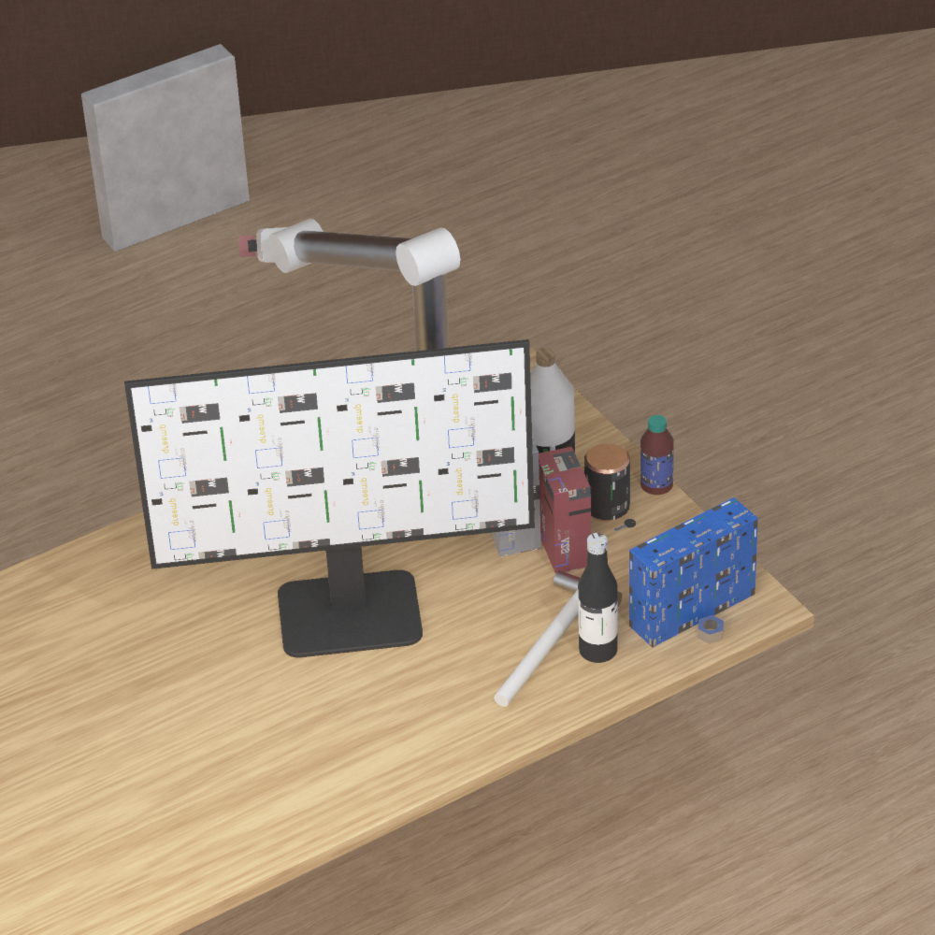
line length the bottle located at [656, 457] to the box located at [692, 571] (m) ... 0.32
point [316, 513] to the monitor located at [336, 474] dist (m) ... 0.08
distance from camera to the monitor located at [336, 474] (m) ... 4.39
